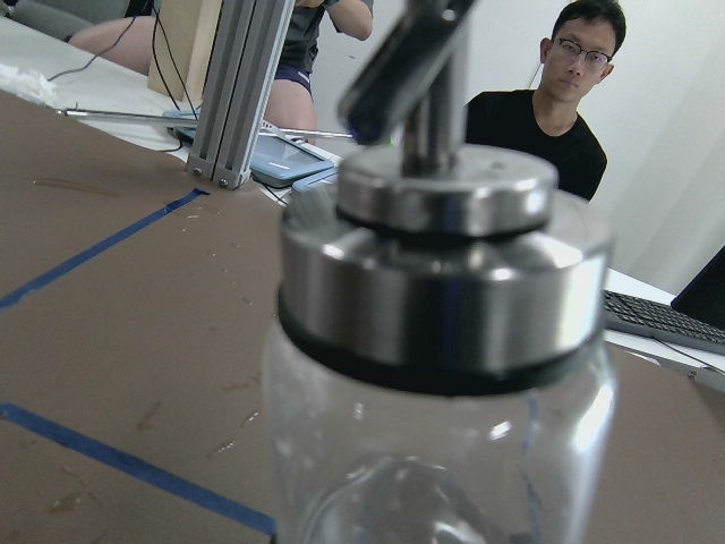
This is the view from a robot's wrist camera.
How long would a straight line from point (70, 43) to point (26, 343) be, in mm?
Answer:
1317 mm.
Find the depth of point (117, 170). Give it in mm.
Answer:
559 mm.
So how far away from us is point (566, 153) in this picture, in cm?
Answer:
149.1 cm.
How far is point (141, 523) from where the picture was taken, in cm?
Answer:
24.9 cm.
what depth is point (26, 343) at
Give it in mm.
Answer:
316 mm.
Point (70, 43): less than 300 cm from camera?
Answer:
Yes.
